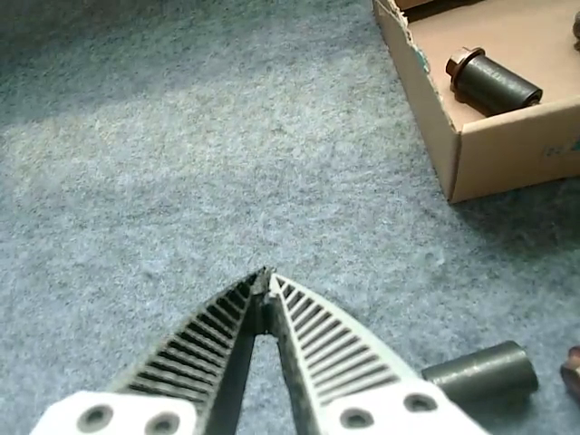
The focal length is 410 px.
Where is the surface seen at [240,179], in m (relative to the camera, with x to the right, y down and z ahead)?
(-0.028, -0.021, 0.228)

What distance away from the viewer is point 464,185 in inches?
6.81

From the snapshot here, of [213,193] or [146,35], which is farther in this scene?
[146,35]

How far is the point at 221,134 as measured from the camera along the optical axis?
0.25 m

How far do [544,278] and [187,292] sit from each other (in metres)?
0.16

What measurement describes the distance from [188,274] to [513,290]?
0.15 meters

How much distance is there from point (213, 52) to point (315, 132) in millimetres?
115

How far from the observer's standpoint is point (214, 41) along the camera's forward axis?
0.30m

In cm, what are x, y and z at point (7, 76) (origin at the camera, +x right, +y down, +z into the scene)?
(-24.5, -12.2, 35.4)

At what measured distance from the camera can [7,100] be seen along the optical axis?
336 millimetres

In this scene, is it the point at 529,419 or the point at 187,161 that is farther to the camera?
the point at 187,161

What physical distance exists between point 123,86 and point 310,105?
0.491ft

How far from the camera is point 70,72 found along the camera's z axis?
1.079 feet

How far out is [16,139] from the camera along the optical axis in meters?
0.31

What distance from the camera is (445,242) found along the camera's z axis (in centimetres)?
17.9

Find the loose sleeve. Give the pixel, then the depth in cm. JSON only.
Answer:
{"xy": [479, 372], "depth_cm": 14.0}

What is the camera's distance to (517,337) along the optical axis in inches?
6.10

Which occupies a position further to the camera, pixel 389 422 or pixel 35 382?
pixel 35 382
